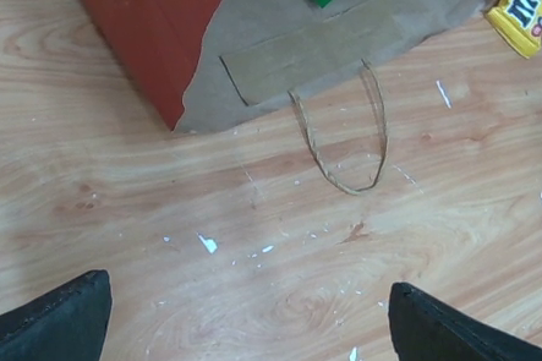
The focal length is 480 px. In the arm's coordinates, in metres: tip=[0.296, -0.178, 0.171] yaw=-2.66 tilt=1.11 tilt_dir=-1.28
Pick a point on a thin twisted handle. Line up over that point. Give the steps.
Thin twisted handle: at (340, 143)
Going straight down, the gripper lands at: (153, 303)
Gap right in the picture ≈ 0.134 m
Gap up in the picture ≈ 0.126 m
Picture right, in the arm's axes = (cos(yaw), sin(yaw)) = (cos(-2.66), sin(-2.66)) = (-0.886, -0.463)
Picture up, in the arm's axes = (-sin(yaw), cos(yaw)) = (0.463, -0.886)
Move = gap right * picture right + gap up * picture up = 0.134 * (-0.886, -0.463) + 0.126 * (0.463, -0.886) = (-0.060, -0.174) m
New position = tip + move = (0.296, -0.178) + (-0.060, -0.174) = (0.236, -0.352) m
Length of the move = sqrt((-0.060)^2 + (-0.174)^2) = 0.184 m
Lined up to begin with (within 0.02 m)? 0.184 >= 0.02, so no
